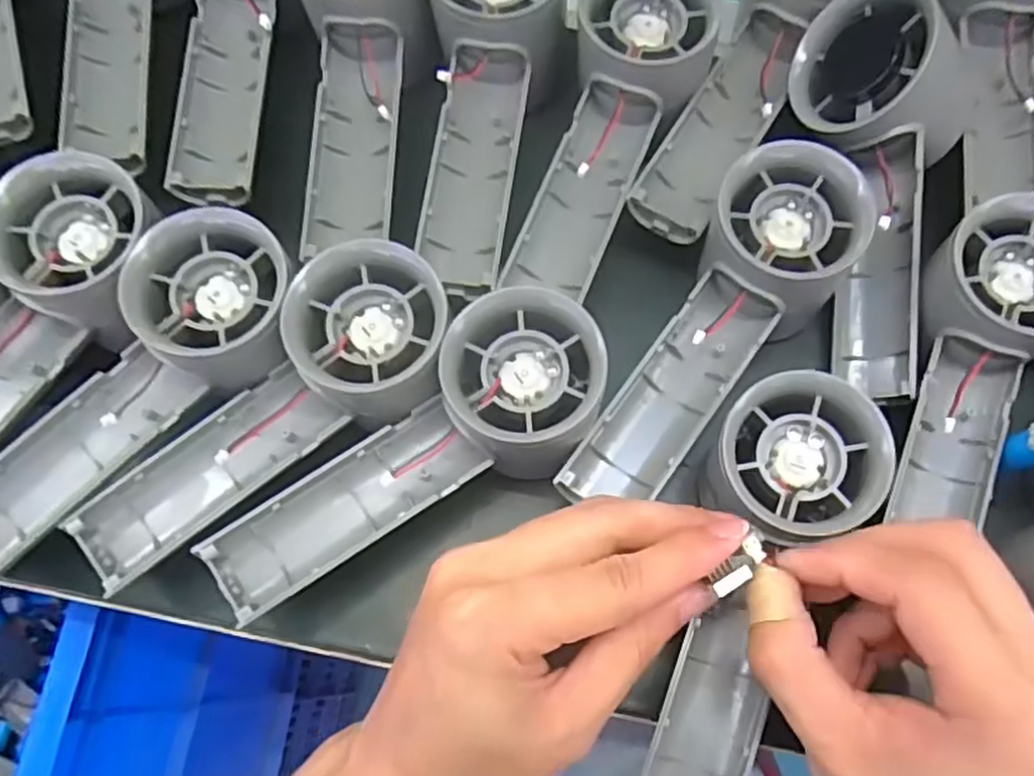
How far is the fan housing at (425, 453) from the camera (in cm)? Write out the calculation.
Edge pixels: (236, 626), (588, 314)
True size ≈ 16.5 cm
Size in the image = √((588 - 236)² + (626 - 314)²) = 470 px
Focal length ≈ 710 px
Distance = focal length · true size / size in the image = 710 · 16.5 / 470 = 24.9 cm
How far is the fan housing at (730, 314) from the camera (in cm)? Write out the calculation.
Edge pixels: (828, 147), (627, 499)
True size ≈ 14.8 cm
Size in the image = √((828 - 627)² + (499 - 147)²) = 405 px
Distance = focal length · true size / size in the image = 710 · 14.8 / 405 = 25.9 cm
